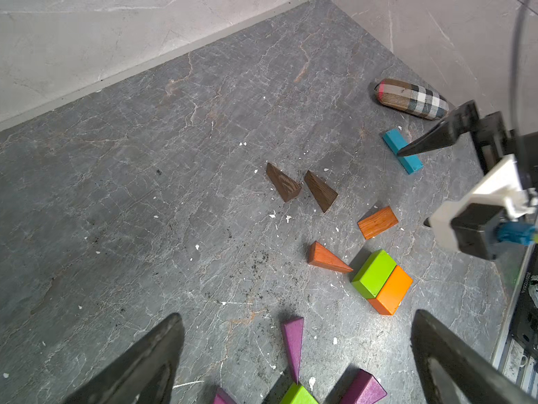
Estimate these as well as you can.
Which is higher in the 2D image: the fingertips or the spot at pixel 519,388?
the fingertips
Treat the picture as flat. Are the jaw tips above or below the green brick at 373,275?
below
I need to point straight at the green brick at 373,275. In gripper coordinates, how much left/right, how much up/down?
0.104 m right, 0.146 m down
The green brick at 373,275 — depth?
0.318 m
